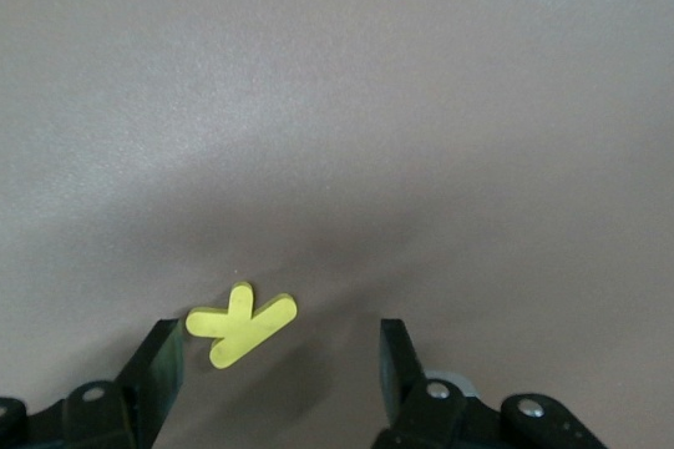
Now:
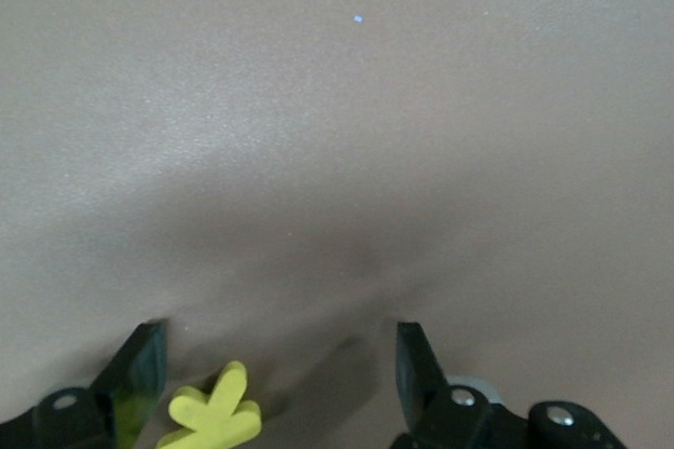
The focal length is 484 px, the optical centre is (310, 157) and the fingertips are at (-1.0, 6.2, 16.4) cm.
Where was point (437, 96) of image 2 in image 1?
[459, 65]
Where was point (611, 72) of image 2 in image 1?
[614, 45]
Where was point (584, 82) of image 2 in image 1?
[591, 54]
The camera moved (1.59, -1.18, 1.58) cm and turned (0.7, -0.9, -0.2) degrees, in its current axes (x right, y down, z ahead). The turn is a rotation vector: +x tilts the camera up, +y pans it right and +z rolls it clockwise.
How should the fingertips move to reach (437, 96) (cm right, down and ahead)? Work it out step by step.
Match in image 1: (459, 65)
Lens distortion: small
Corrected for the turn = (459, 65) rotated by (-0.7, 0.9, 0.2) degrees = (467, 71)
Parallax in x = 467 − 437 = 30 px
Pixels from centre = 467 − 310 = 157 px
Depth = (focal length × move right − pixels from centre × move ahead) / parallax = (484 × 1.59 − 157 × 1.58) / 30 = (769.56 − 248.06) / 30 = 521.5 / 30 = 17.4 cm
Right of the camera = (x − centre x) × depth / focal length = (437 − 310) × 17.4 / 484 = 4.6 cm
Down from the camera = (y − centre y) × depth / focal length = (96 − 157) × 17.4 / 484 = -2.2 cm
From the fingertips = (right, down, depth) − fingertips = (4.6, -2.2, 17.4) − (-1.0, 6.2, 16.4) = (5.6, -8.4, 1.0) cm
Between the fingers? no
